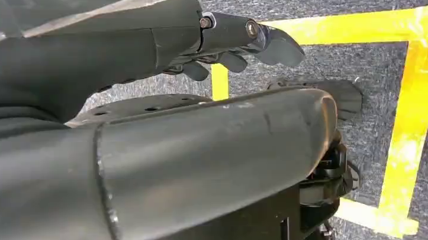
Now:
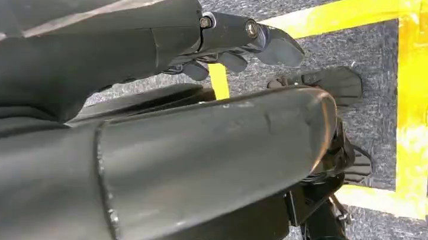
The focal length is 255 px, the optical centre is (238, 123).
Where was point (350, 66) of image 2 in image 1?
[353, 81]
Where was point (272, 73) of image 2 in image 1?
[274, 76]
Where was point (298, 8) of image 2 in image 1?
[310, 14]
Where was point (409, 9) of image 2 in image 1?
[421, 33]
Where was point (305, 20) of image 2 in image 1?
[315, 28]
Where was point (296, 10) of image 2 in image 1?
[307, 17]
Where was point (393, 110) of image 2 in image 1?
[388, 131]
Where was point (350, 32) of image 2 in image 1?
[358, 47]
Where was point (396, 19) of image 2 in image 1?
[406, 42]
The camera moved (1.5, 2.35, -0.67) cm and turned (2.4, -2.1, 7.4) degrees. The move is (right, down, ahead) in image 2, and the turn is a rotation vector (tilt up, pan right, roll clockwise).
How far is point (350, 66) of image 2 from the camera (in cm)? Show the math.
In image 1: (353, 81)
Lens distortion: small
Without the rotation = (353, 81) rotated by (-2.4, 2.1, -7.4) degrees = (358, 76)
Shift in y = 76 - 66 = 10 px
Pixels from centre = 76 - 123 = -47 px
Depth = (focal length × move down - pixels from centre × move ahead) / shift = (255 × 2.35 - (-47) × (-0.67)) / 10 = (599.25 - 31.49) / 10 = 567.76 / 10 = 56.8 cm
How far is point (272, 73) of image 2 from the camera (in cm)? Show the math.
In image 1: (274, 76)
Lens distortion: small
Without the rotation = (274, 76) rotated by (-2.4, 2.1, -7.4) degrees = (278, 82)
Shift in y = 82 - 73 = 9 px, too small to triangulate
Estimated depth ≈ 68.1 cm
